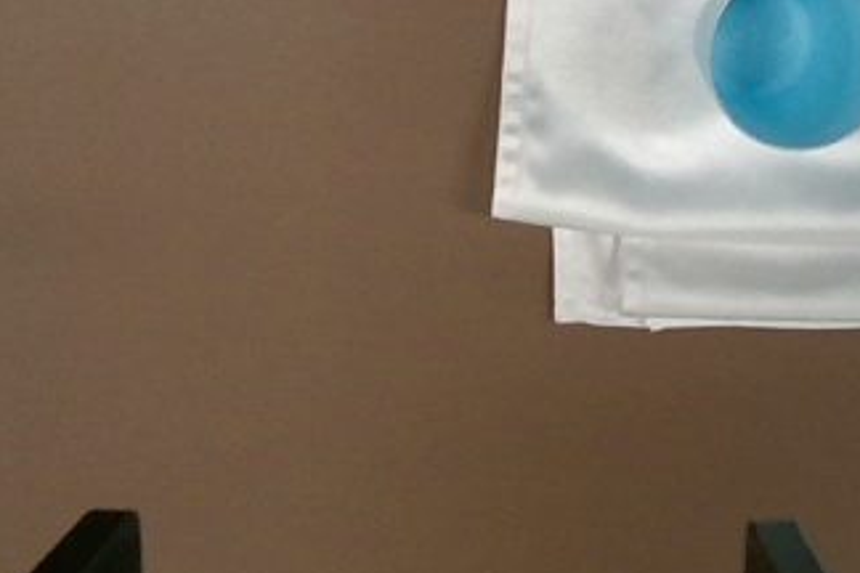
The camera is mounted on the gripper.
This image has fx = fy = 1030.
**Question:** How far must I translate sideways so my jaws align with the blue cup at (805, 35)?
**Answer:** 5.8 in to the right.

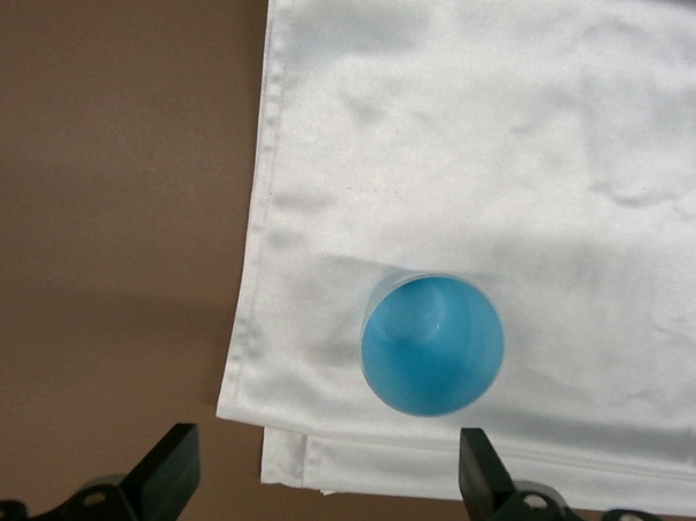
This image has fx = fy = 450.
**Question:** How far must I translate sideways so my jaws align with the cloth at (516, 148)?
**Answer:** 4.6 in to the right.

